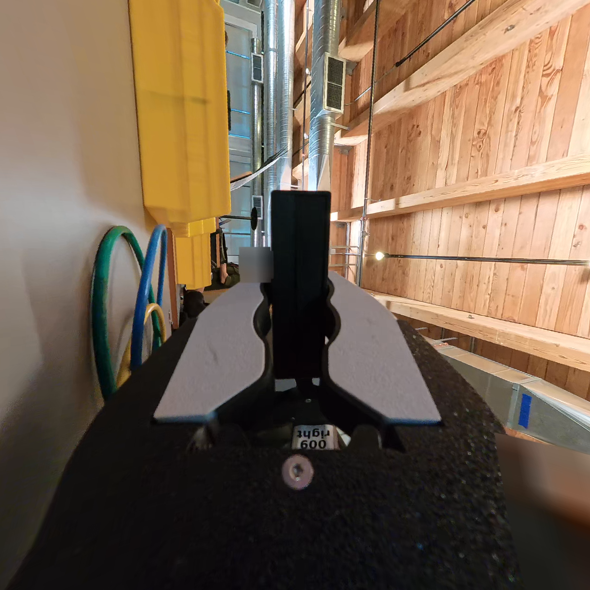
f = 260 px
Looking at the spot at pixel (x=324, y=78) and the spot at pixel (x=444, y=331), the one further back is the spot at pixel (x=324, y=78).
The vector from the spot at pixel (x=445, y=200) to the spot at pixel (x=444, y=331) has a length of 144 cm.
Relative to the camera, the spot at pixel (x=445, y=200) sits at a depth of 249 cm.
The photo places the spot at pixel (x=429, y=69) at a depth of 257 cm.
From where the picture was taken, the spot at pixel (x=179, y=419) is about 6 cm away.
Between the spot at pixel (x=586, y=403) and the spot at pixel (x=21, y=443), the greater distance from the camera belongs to the spot at pixel (x=586, y=403).
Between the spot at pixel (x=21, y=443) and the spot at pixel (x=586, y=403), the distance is 229 cm.
